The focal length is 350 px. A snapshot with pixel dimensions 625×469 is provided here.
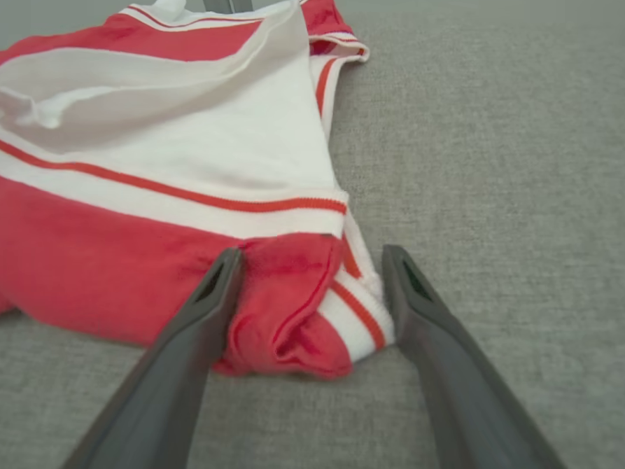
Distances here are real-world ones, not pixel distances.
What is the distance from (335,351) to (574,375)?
0.182ft

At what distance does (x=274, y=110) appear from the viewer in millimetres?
128

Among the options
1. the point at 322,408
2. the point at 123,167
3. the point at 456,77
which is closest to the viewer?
the point at 322,408

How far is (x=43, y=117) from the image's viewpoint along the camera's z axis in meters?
0.12

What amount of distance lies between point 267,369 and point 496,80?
15.6cm

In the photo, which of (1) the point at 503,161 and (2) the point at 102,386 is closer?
(2) the point at 102,386

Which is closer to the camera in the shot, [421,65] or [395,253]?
[395,253]

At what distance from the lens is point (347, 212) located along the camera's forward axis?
0.346 feet

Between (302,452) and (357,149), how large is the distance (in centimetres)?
10.2

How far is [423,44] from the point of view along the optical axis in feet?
0.61

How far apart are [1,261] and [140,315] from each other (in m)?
0.05

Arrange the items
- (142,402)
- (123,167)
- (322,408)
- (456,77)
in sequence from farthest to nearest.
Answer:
(456,77) → (123,167) → (322,408) → (142,402)

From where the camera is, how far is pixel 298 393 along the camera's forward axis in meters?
0.08

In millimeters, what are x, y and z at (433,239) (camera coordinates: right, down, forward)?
(37, 2, 106)

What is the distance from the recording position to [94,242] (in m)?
0.10

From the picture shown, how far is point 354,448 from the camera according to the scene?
3.02 inches

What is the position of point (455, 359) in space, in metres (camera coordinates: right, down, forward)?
(0.029, 0.025, 0.070)

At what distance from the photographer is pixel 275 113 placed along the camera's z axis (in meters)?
0.13

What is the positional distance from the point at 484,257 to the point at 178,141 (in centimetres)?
10.9

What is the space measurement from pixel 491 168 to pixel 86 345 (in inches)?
5.55

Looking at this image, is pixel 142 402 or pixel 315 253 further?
pixel 315 253

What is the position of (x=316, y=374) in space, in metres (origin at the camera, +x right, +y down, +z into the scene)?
(0.001, 0.035, 0.086)

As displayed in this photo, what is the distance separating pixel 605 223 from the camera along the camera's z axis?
0.341 feet
